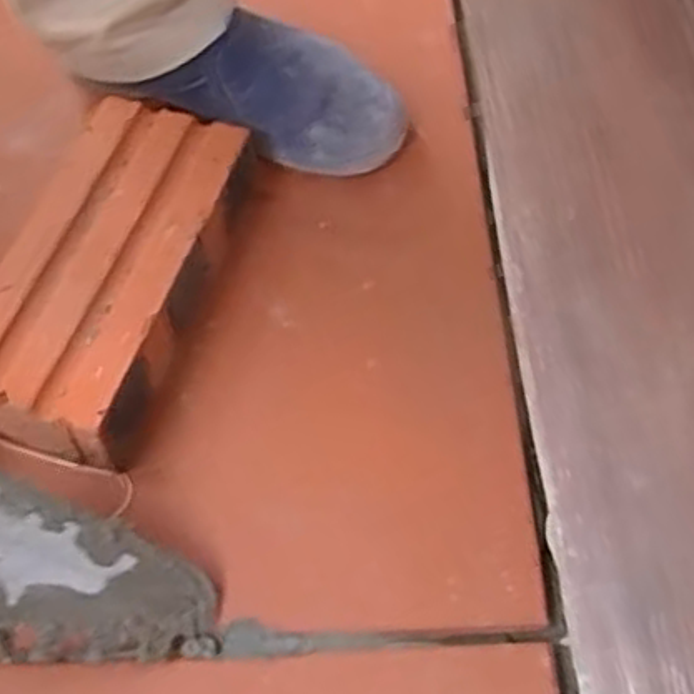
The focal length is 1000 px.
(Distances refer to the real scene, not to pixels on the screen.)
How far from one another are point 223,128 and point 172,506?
21.7 cm

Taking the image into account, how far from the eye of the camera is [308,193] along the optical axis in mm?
606

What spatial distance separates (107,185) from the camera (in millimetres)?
557

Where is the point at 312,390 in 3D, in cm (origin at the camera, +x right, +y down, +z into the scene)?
(-1.9, 2.4, 54.5)

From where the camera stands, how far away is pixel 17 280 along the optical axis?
51.3 cm

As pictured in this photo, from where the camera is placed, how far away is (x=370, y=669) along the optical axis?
471 mm

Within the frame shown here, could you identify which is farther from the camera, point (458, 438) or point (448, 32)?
point (448, 32)

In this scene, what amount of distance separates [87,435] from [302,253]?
0.176m

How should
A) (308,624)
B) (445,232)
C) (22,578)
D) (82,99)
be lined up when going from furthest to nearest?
1. (82,99)
2. (445,232)
3. (308,624)
4. (22,578)

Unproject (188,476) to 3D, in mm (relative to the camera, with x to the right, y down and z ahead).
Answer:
(-83, 68, 519)

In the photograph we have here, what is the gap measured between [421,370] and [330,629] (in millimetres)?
150

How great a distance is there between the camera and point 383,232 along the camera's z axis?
0.593 m

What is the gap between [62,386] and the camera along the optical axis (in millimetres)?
484

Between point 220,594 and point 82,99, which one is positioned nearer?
point 220,594

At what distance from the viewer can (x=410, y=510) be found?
1.677 ft

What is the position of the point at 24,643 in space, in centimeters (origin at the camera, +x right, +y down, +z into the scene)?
(-13.9, 12.8, 42.7)

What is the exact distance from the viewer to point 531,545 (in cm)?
50.5

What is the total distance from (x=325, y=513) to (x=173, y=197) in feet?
0.625

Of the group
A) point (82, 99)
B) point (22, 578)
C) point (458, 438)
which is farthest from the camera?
point (82, 99)

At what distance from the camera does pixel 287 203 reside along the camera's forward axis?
23.80 inches

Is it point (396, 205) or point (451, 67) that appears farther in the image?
point (451, 67)

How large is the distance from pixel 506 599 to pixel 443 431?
93 mm

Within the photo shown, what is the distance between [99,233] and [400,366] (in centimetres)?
18.0
